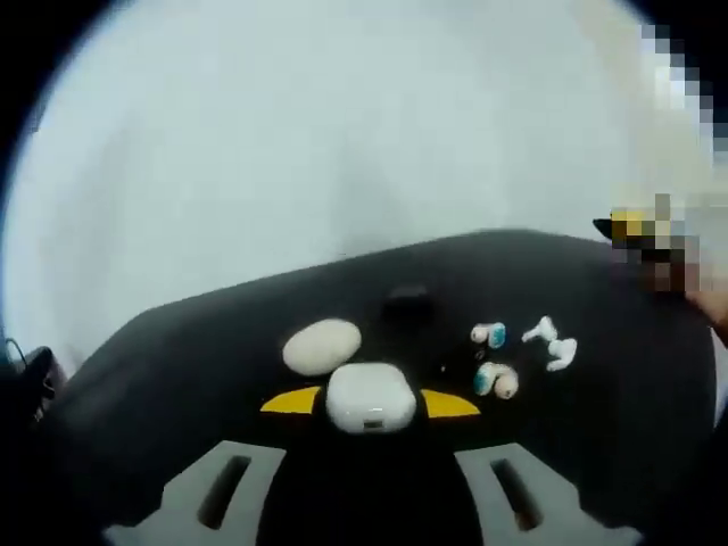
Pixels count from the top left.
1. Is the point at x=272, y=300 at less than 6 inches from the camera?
no
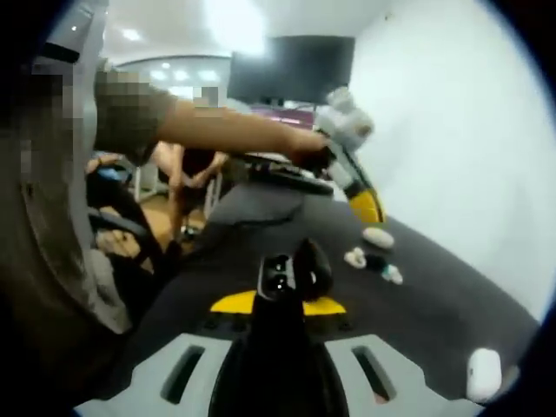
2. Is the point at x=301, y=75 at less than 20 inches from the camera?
no
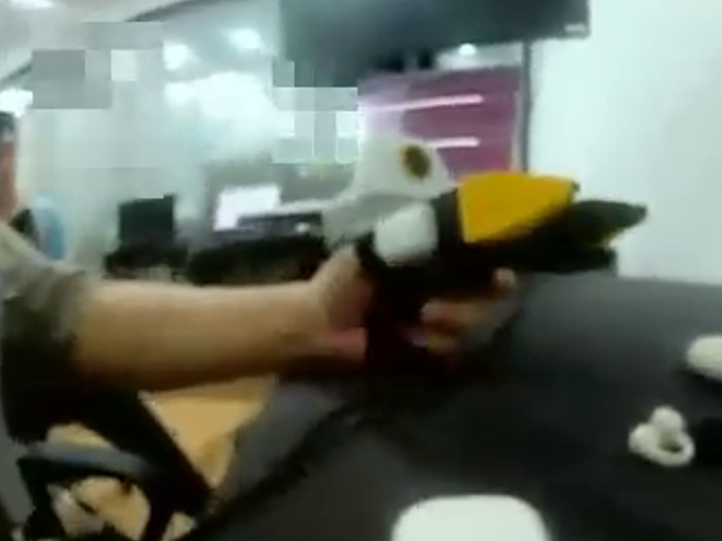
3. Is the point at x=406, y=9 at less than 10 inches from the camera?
no
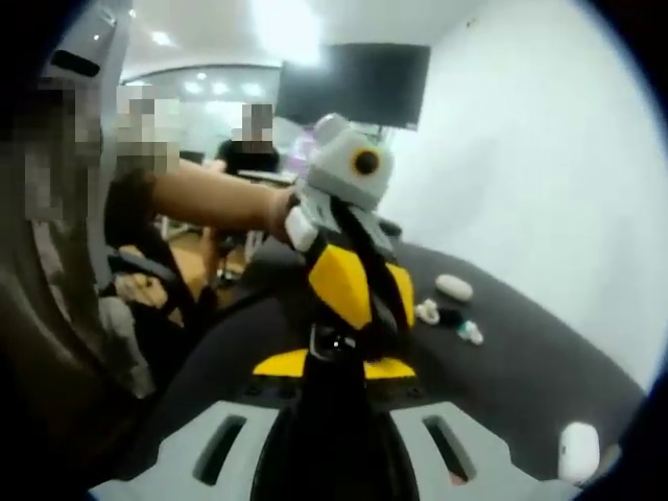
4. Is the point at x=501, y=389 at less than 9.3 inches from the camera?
yes
